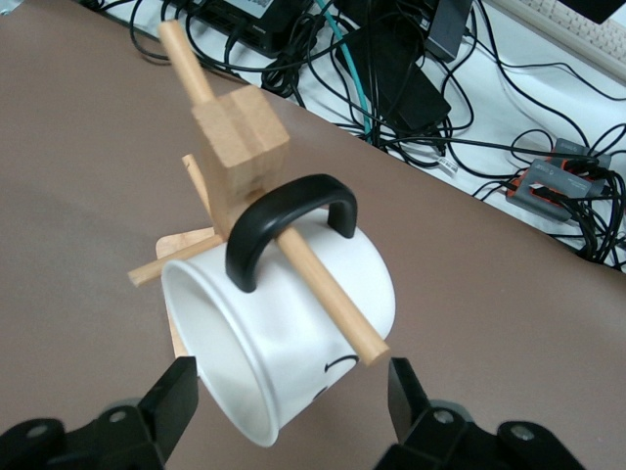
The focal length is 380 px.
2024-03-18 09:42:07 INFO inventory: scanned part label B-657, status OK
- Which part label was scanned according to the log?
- B-657
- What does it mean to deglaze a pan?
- Loosening browned bits with liquid
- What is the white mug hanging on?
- A wooden peg stand
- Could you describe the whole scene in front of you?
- A white mug with a black handle is hooked on a wooden stand with pegs, on a plain brownish surface. My two black gripper fingers reach in from the bottom of the view. Behind the surface, there is a white area with a tangle of black cables, some dark boxes and part of a keyboard.
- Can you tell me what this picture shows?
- A white mug with a black handle hangs from a wooden peg stand, with two black gripper fingers in front of it.
- How far does the cup @ (293, 323) sit from the gripper fingertips, in millimetres? Return JSON.
- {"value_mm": 30}
